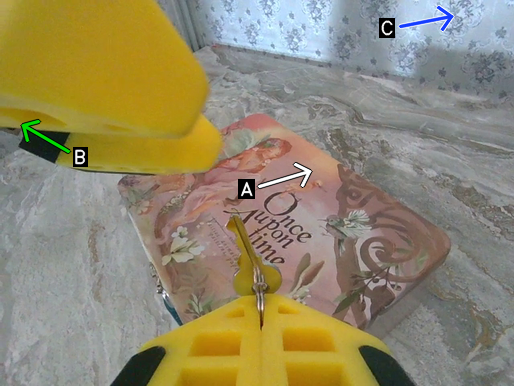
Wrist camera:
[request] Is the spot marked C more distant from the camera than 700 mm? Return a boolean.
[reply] False
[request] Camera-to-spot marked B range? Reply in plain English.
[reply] The camera is separated from the spot marked B by 61 mm.
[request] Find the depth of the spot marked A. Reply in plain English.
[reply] Measured from the camera, the spot marked A is 280 mm away.
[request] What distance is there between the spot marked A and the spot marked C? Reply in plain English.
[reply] The 3D distance between the spot marked A and the spot marked C comes to 368 mm.
